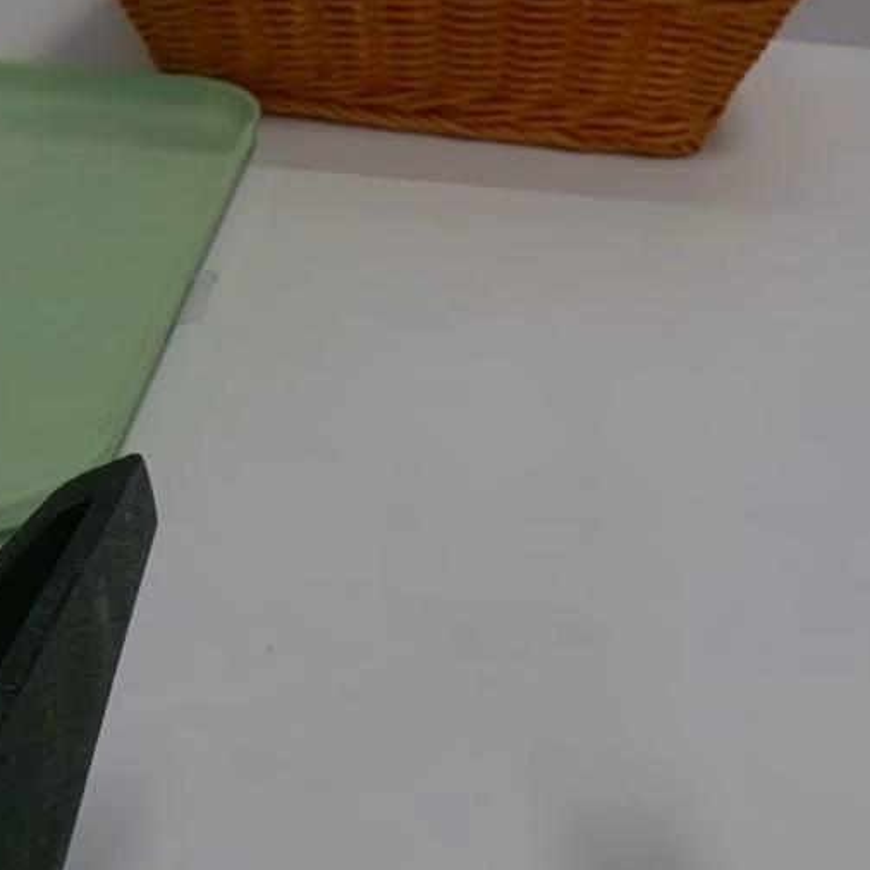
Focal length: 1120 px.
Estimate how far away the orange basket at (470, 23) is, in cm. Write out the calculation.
Real size ~ 24.2 cm
Opposite edges: (140, 35), (774, 35)
Apparent size = 774 - 140 = 634 px
Depth = focal length * real size / apparent size = 1120 * 24.2 / 634 = 42.8 cm
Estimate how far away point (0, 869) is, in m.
0.081
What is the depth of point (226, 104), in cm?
43.9
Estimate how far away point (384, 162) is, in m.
0.432
